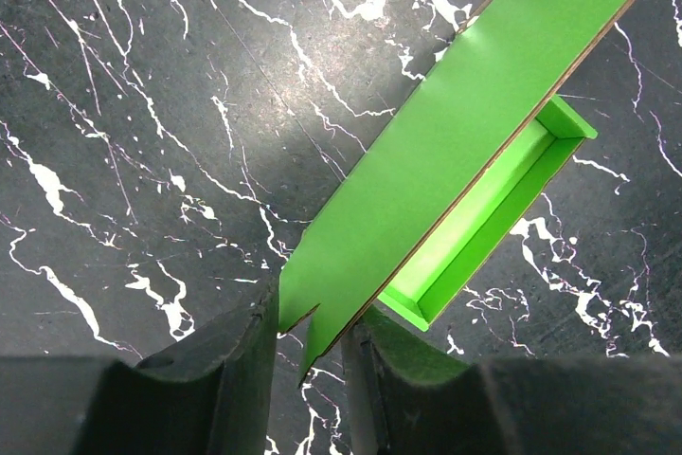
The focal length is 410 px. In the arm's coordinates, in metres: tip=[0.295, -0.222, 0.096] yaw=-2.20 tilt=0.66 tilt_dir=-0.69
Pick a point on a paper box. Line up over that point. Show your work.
Paper box: at (470, 111)
Going straight down, the gripper lands at: (307, 280)
Error right in the image ≈ 0.045 m
Error up in the image ≈ 0.057 m
Image right, in the arm's axes = (cos(yaw), sin(yaw)) = (cos(-2.20), sin(-2.20)) = (-0.589, -0.808)
Image up, in the arm's axes = (-sin(yaw), cos(yaw)) = (0.808, -0.589)
Move = error right × image right + error up × image up = 0.045 × (-0.589, -0.808) + 0.057 × (0.808, -0.589) = (0.020, -0.070) m
Target = tip + move = (0.295, -0.222) + (0.020, -0.070) = (0.315, -0.292) m
Distance to move = √(0.020² + (-0.070)²) = 0.073 m
Lined up already (within 0.02 m)? 0.073 ≥ 0.02, so no
